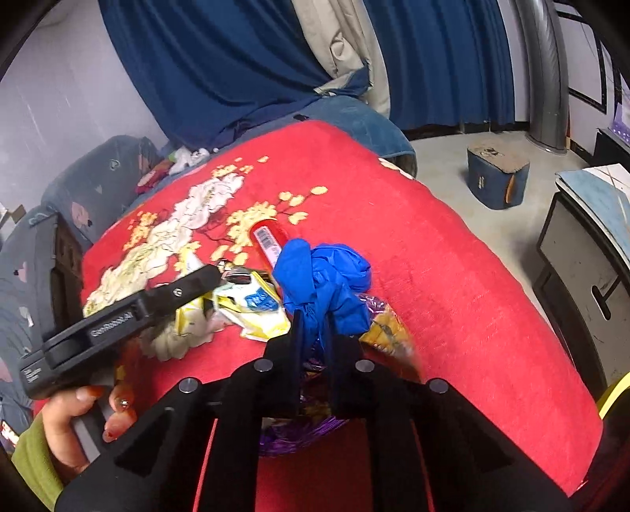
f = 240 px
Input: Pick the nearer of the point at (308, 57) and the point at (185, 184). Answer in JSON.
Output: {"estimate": "point at (185, 184)"}
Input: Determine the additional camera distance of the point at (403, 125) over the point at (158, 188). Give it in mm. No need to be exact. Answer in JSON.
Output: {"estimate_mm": 408}
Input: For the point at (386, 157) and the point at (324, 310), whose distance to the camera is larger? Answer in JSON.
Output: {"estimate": "point at (386, 157)"}
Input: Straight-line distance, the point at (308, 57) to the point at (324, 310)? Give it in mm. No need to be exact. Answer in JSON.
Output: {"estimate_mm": 1551}
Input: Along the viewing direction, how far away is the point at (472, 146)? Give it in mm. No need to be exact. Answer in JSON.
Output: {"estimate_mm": 897}
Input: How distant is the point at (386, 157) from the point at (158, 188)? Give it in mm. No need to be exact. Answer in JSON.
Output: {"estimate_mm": 1098}
